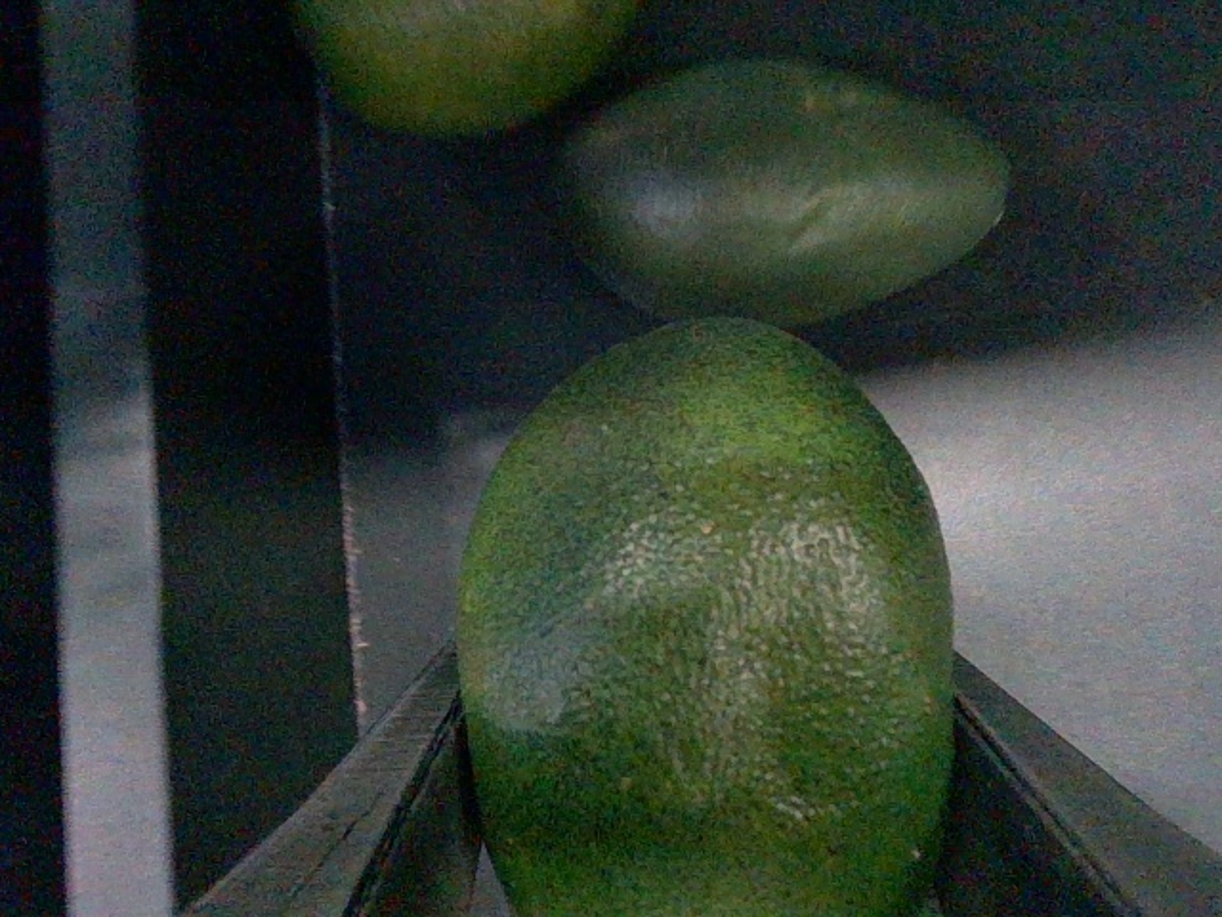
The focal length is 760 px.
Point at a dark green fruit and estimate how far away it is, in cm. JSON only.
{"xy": [440, 67], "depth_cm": 16.4}
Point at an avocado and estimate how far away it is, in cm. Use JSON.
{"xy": [707, 650], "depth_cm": 6.7}
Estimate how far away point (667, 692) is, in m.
0.066
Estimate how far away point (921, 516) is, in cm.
7.6
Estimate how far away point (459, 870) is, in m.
0.079
